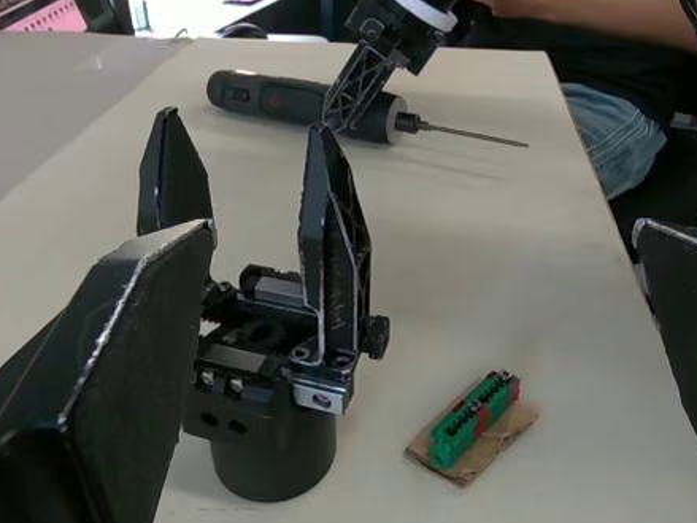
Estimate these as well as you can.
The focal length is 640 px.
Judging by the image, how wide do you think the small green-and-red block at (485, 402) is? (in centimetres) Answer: 1.5 centimetres.
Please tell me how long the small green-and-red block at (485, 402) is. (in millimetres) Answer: 47 millimetres.
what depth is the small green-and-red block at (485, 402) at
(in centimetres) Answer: 25.1 centimetres.
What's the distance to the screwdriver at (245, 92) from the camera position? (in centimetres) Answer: 48.7 centimetres.
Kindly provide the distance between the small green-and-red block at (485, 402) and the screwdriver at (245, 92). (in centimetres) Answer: 32.1 centimetres.
